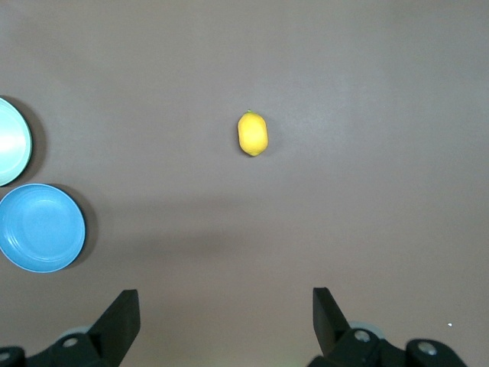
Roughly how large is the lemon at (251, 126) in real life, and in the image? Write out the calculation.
Physical size: about 9.0 cm
Edges: (250, 110), (255, 155)
Size in pixels = sqrt((255 - 250)^2 + (155 - 110)^2) = 45 px
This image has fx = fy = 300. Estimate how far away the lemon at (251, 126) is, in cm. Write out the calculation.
Depth = focal length * physical size / size in pixels = 300 * 9.0 / 45 = 60.0 cm
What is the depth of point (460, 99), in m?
0.606
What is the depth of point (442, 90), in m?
0.605
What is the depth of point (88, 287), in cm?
67.1
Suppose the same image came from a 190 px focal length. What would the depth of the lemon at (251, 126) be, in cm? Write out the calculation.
Depth = focal length * physical size / size in pixels = 190 * 9.0 / 45 = 38.0 cm
